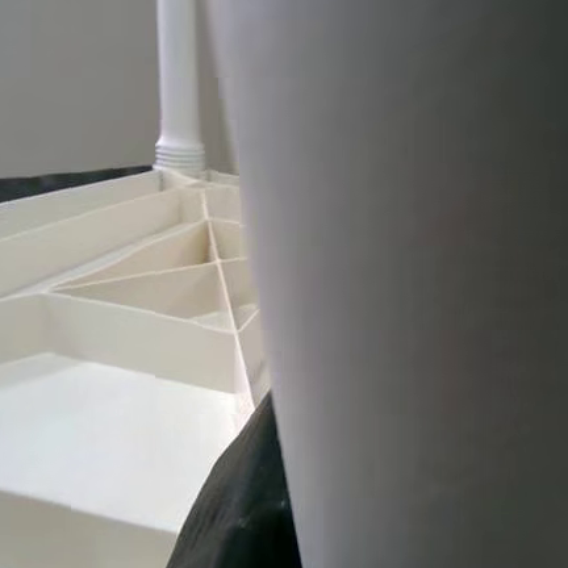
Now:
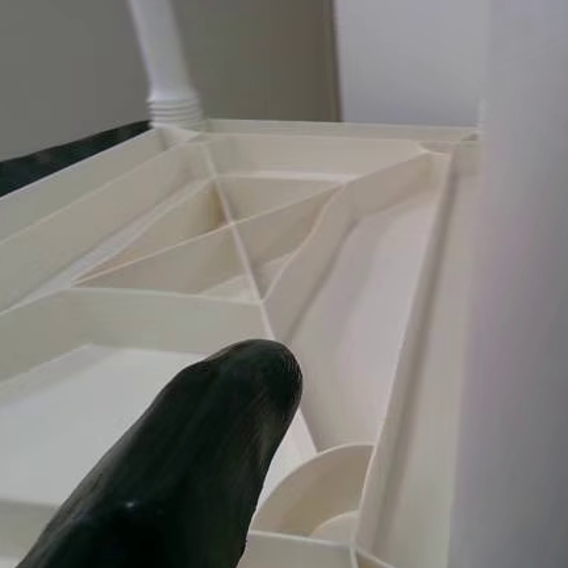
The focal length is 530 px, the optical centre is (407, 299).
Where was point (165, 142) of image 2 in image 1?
[164, 184]
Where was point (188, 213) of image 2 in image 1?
[176, 247]
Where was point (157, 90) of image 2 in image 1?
[165, 136]
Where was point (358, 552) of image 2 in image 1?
hidden
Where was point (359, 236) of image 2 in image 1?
hidden
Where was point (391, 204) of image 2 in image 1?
hidden
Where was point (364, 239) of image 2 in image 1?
hidden
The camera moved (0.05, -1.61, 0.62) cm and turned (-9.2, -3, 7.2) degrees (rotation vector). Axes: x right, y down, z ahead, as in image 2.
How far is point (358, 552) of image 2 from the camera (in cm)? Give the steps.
Match in image 1: hidden, so can't triangulate
Depth by eye ≈ 11.3 cm
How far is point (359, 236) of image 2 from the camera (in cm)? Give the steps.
Match in image 1: hidden, so can't triangulate
Depth by eye ≈ 34.3 cm
